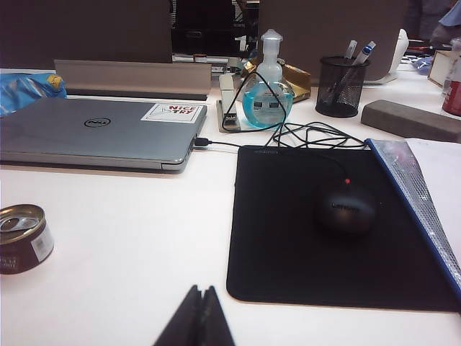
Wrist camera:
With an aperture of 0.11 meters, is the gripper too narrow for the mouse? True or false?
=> false
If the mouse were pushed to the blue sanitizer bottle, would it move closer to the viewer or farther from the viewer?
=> farther
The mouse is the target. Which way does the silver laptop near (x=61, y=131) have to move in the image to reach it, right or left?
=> right
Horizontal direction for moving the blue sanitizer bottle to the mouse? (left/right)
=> right
